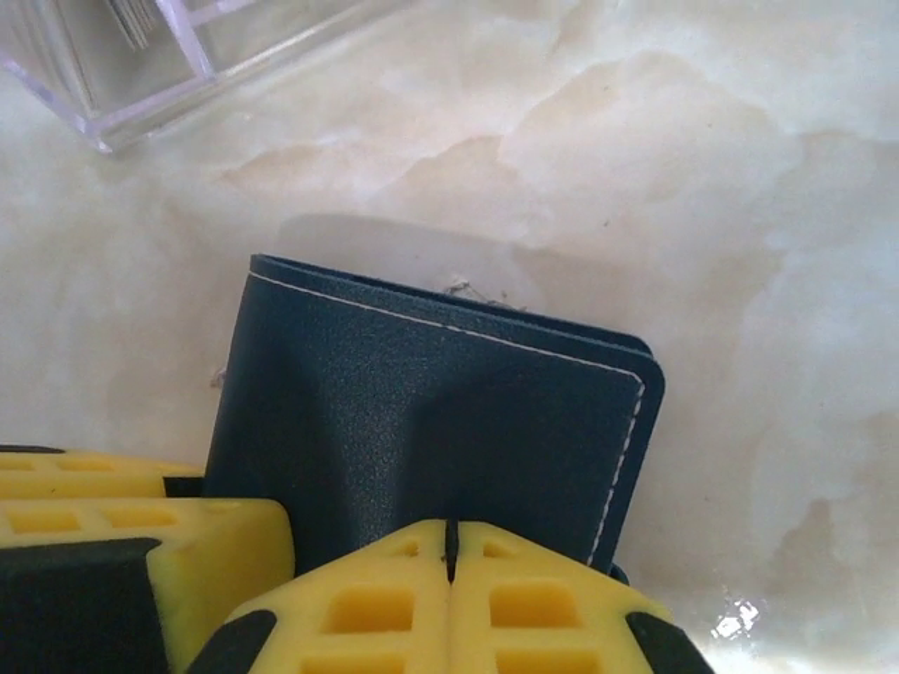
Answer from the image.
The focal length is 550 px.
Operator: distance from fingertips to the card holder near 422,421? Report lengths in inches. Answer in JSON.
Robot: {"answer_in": 0.9}
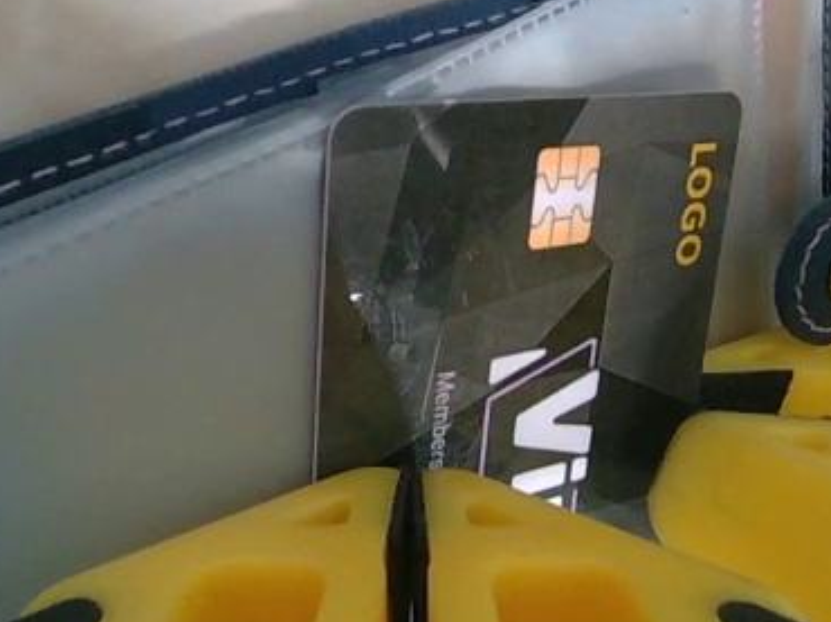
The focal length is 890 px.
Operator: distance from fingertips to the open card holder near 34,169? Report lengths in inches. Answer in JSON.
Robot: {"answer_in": 2.0}
